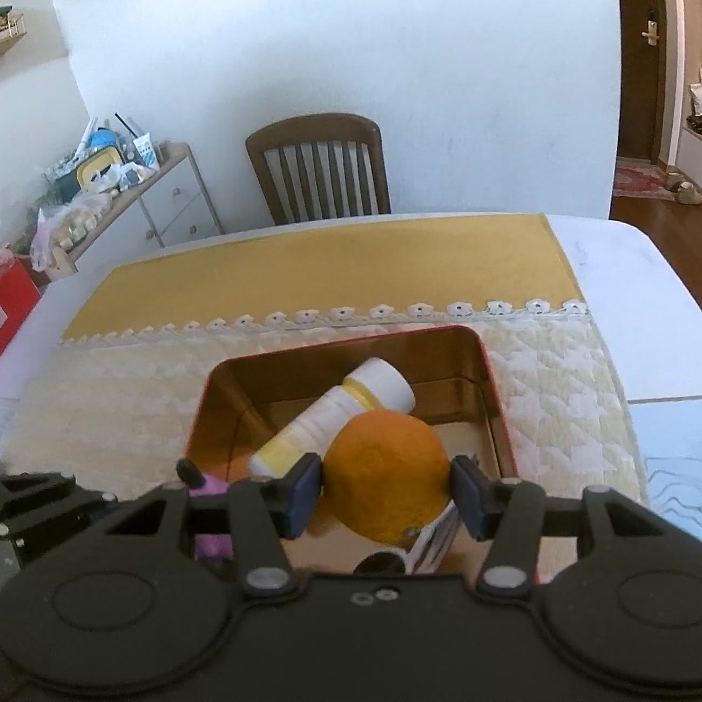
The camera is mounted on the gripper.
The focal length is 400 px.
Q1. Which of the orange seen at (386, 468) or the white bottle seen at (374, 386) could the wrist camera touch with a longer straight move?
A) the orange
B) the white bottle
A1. B

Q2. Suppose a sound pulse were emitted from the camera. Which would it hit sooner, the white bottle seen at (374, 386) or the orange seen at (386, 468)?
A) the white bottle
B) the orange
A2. B

